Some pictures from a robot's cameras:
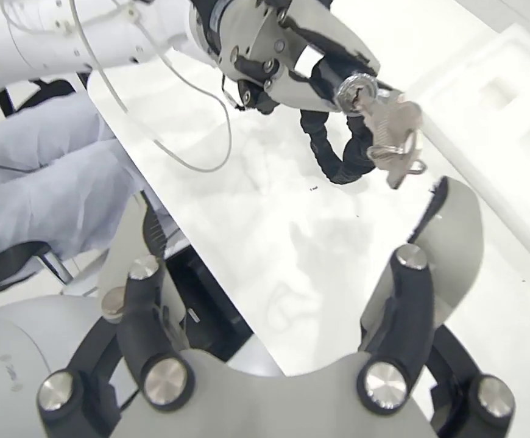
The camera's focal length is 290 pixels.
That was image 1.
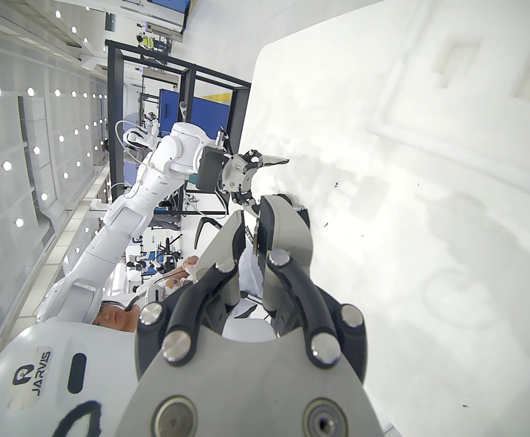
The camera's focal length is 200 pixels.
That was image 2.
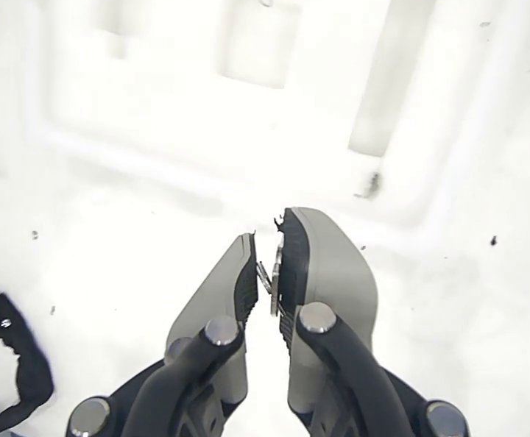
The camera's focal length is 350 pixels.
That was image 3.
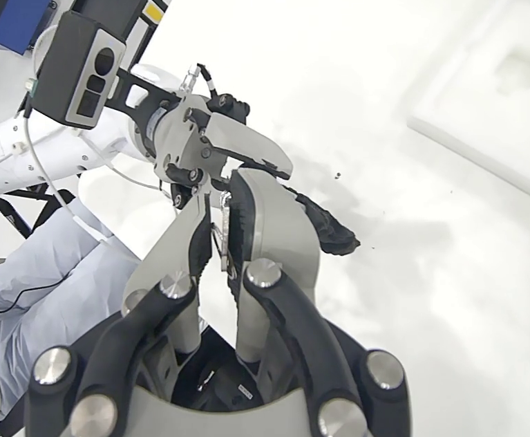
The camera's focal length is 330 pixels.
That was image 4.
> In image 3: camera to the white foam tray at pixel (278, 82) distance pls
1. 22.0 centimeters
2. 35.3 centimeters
1
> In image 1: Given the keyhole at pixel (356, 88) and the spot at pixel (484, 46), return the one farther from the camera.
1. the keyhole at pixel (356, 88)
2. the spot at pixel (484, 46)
2
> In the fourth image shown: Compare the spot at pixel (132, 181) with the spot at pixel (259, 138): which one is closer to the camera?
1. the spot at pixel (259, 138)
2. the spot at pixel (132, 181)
1
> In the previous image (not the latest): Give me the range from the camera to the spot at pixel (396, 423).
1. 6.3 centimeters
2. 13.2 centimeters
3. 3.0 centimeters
1
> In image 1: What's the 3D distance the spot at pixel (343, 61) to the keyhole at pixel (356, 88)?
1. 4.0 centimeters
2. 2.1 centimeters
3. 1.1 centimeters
2
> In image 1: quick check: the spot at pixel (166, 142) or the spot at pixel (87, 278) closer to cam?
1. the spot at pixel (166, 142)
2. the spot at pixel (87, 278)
1
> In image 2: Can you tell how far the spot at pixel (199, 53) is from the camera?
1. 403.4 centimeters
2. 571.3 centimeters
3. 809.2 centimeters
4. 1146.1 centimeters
1
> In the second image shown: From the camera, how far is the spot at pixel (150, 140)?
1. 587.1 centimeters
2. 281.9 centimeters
2
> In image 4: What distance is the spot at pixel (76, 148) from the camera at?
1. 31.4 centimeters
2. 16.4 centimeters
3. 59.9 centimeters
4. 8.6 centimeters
1
